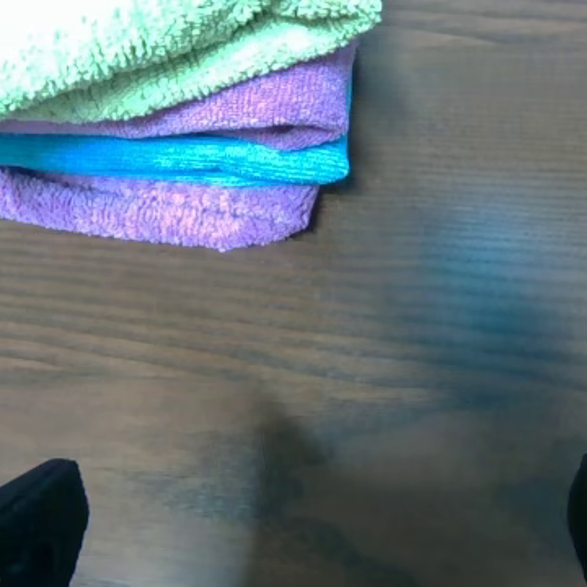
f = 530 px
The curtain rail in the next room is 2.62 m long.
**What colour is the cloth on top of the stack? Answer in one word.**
Green

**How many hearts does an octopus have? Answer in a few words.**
Three hearts

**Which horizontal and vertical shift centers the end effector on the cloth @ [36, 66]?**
left by 2.9 inches / up by 2.6 inches

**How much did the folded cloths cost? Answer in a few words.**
Can't tell from the photo

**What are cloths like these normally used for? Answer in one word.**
Cleaning

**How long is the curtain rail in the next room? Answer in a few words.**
2.62 m

